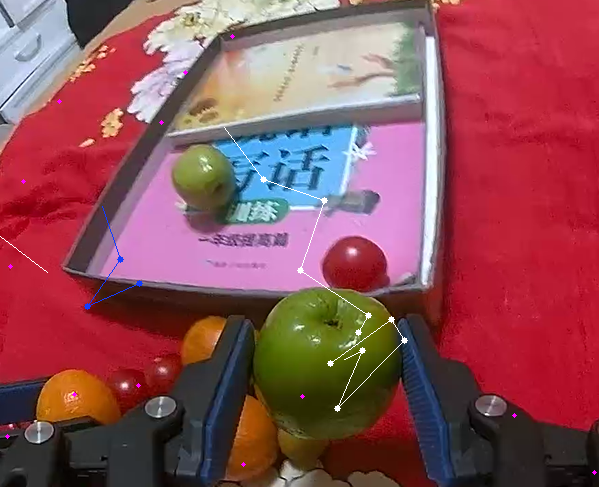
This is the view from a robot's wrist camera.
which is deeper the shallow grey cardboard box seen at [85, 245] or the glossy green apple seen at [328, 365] the shallow grey cardboard box
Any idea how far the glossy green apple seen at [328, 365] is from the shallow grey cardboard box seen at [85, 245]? about 222mm
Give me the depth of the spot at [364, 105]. about 269mm
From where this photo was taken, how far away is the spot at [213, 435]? about 78mm
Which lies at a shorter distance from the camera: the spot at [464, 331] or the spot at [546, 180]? the spot at [464, 331]
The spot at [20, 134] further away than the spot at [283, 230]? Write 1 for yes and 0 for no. 1
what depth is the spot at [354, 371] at about 103mm
